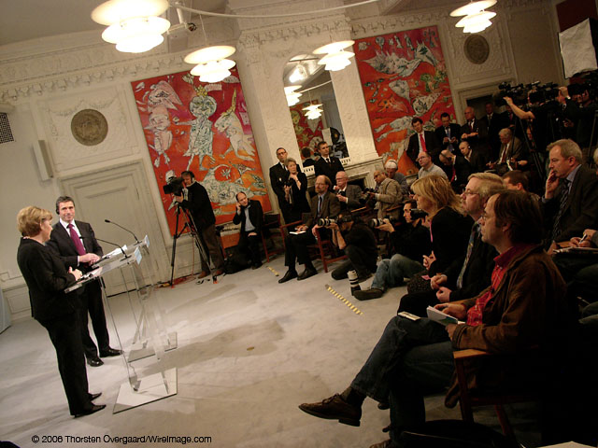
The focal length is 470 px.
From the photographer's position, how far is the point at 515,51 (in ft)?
32.4

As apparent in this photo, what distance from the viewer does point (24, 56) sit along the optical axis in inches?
304

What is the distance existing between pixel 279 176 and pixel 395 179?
2062mm

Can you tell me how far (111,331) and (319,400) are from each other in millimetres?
3687

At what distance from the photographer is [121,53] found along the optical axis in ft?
26.9

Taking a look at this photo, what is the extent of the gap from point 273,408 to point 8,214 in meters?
6.80

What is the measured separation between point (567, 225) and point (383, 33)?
275 inches

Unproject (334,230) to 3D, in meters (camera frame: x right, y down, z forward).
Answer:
(0.42, 0.07, 5.65)

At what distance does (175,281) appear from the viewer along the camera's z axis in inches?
320

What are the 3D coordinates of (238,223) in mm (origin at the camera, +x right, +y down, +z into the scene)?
(-1005, -8, 7863)

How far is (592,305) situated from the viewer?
2.23 meters

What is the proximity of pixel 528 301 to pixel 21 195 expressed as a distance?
322 inches

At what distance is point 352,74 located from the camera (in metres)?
8.73

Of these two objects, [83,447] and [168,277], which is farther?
[168,277]

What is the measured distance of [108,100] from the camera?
810cm

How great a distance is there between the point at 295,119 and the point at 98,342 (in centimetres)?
594

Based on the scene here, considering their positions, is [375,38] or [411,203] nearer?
[411,203]

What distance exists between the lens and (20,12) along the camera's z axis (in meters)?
6.70

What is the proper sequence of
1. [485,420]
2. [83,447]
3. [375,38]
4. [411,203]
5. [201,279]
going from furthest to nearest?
[375,38], [201,279], [411,203], [83,447], [485,420]

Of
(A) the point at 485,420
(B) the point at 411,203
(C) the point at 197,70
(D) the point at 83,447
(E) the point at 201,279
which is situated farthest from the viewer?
(E) the point at 201,279

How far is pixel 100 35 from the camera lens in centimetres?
796

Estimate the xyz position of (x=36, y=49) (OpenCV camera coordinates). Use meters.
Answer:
(-4.31, -2.88, 7.75)

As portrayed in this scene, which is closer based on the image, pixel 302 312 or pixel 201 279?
pixel 302 312
